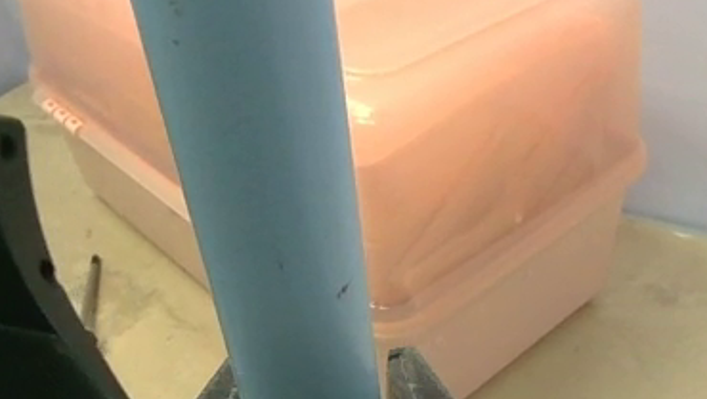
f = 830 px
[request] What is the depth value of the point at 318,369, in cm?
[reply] 9.8
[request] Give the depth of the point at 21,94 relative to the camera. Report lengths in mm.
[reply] 895
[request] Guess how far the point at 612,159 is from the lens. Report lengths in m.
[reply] 0.461
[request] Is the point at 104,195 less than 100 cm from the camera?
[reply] yes
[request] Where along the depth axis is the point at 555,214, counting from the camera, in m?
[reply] 0.432
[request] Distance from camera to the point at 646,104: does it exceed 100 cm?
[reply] no
